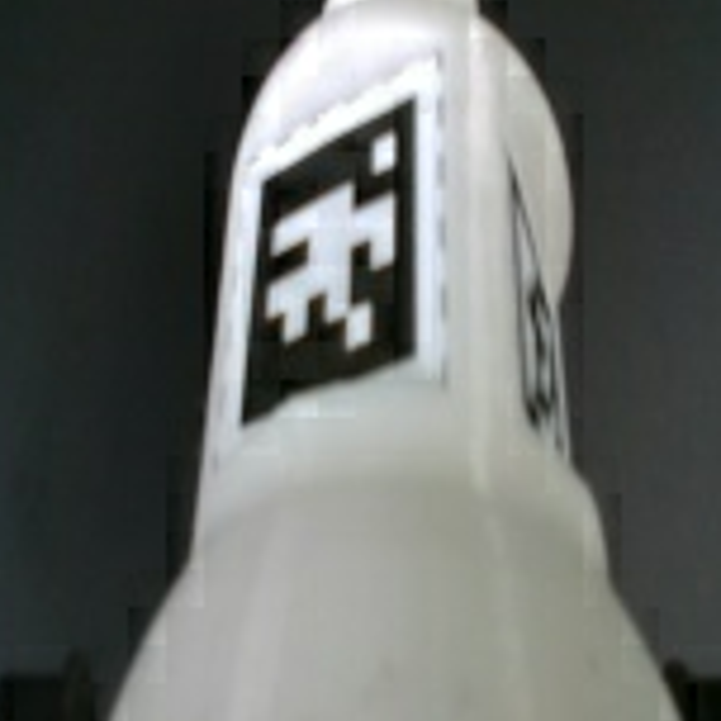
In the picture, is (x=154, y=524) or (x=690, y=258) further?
(x=690, y=258)

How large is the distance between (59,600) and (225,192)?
0.192 feet

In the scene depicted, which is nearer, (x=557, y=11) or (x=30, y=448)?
(x=30, y=448)

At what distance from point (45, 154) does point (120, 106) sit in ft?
0.056

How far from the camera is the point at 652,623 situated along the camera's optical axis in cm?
16.0

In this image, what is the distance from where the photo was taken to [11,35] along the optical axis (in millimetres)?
163

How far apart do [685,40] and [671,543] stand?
6.8cm

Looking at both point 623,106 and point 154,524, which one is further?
point 623,106

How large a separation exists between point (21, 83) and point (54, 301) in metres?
0.030

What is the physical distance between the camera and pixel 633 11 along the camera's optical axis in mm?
182

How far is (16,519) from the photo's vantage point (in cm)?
14.8

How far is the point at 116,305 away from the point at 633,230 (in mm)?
115

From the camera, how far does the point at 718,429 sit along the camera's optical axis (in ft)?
0.550

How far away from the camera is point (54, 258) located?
0.157 m

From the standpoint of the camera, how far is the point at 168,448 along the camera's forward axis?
6.05 inches

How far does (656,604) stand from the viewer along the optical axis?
0.161 m

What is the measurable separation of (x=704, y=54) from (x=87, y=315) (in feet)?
0.478

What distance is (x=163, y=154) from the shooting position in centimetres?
16.3

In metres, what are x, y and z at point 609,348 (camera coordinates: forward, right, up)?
(0.168, 0.055, 0.002)

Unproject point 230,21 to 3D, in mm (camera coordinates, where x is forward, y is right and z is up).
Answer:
(170, -30, 44)

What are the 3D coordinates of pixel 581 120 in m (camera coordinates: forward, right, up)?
(0.175, 0.051, 0.031)
